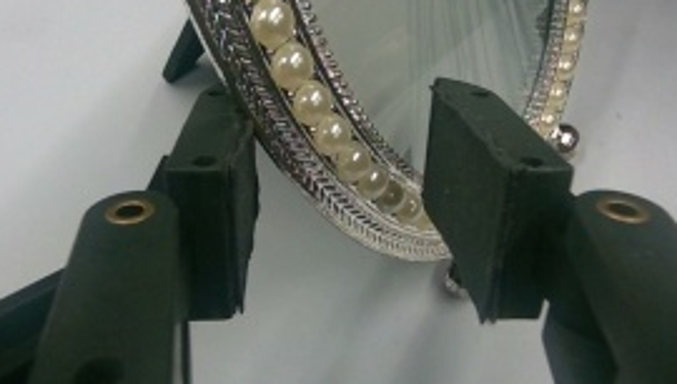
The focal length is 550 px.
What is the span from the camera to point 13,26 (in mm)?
210

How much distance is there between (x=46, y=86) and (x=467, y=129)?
0.168 m

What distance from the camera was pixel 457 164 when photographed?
0.300 ft

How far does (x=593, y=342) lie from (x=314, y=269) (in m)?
0.095

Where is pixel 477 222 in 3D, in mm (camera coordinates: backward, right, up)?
(-84, 21, -4)

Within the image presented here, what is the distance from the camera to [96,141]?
7.04 inches

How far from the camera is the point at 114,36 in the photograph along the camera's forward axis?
0.678 ft

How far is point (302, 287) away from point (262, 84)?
0.273 feet

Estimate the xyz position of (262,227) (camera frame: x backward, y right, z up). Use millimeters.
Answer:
(-163, -23, -10)

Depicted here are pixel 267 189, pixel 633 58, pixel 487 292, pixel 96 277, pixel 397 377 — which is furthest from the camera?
pixel 633 58

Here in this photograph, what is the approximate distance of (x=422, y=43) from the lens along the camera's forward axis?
11.1 cm

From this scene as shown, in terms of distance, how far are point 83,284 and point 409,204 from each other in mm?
63

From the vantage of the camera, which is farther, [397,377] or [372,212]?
[397,377]

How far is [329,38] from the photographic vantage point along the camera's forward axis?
0.094 m

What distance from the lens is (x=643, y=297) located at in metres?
0.061

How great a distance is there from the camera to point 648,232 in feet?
0.235

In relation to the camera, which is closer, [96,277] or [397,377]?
[96,277]

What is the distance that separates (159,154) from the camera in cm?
17.6

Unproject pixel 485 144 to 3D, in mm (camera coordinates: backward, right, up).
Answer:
(-82, 22, 7)

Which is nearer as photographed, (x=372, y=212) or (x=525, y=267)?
(x=525, y=267)

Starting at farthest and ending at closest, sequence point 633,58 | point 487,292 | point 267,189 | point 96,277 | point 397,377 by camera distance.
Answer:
point 633,58
point 267,189
point 397,377
point 487,292
point 96,277

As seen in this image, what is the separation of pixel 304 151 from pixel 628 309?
0.050 meters

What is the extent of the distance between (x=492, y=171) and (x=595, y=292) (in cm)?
2.1
